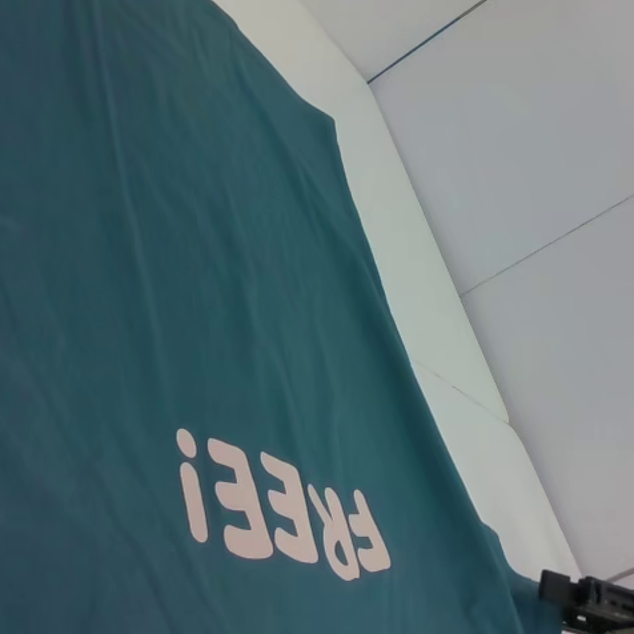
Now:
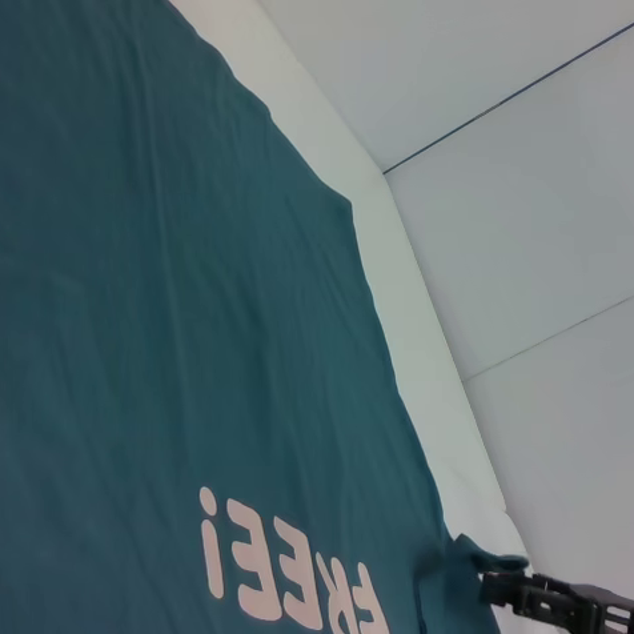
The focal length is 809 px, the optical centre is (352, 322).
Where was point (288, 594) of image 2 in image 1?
[279, 530]
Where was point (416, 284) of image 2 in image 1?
[407, 198]
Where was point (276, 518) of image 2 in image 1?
[263, 454]
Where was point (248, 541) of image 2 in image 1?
[233, 480]
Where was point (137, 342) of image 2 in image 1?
[97, 282]
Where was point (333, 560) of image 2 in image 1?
[327, 490]
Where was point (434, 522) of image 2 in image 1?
[433, 442]
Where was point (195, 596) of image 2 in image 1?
[175, 542]
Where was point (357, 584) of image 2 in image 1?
[354, 511]
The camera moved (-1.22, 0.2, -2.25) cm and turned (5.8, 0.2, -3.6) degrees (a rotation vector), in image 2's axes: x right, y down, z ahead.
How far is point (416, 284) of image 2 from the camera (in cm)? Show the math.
Same point in image 1: (407, 198)
Lens distortion: small
Corrected for the turn = (407, 198) rotated by (-5.8, -0.2, 3.6) degrees = (409, 284)
Parallax in x = 409 - 416 = -7 px, too small to triangulate
Depth: about 107.6 cm
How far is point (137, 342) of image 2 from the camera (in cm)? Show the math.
Same point in image 1: (97, 282)
Lens distortion: small
Corrected for the turn = (97, 282) rotated by (-5.8, -0.2, 3.6) degrees = (95, 348)
Parallax in x = 95 - 137 = -42 px
Pixels from centre = 95 - 352 = -257 px
Depth = (focal length * move right - pixels from centre * move ahead) / parallax = (809 * (-1.22) - (-257) * (-2.25)) / (-42) = (-986.98 - 578.25) / (-42) = -1565.23 / (-42) = 37.3 cm
